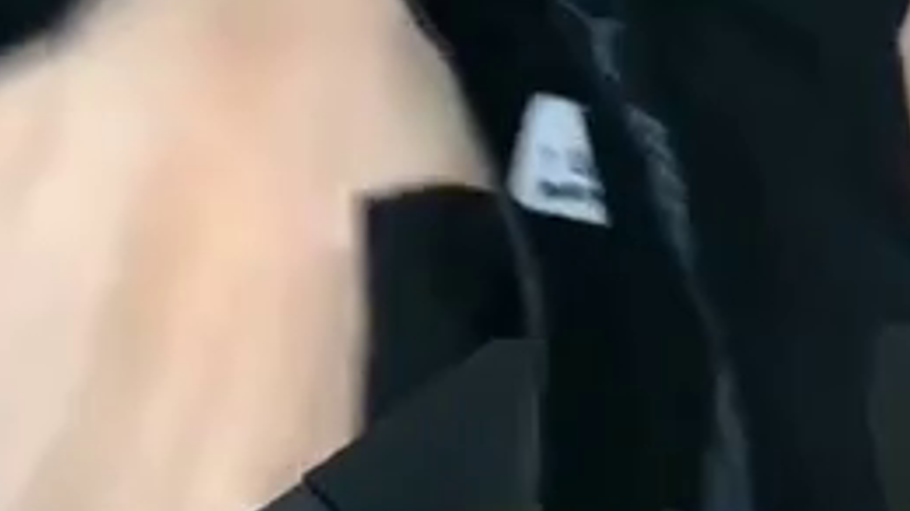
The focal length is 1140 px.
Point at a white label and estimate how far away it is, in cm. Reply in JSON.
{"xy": [561, 173], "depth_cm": 33.3}
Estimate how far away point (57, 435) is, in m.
0.342
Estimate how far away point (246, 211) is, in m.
0.378
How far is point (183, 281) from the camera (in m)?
0.366
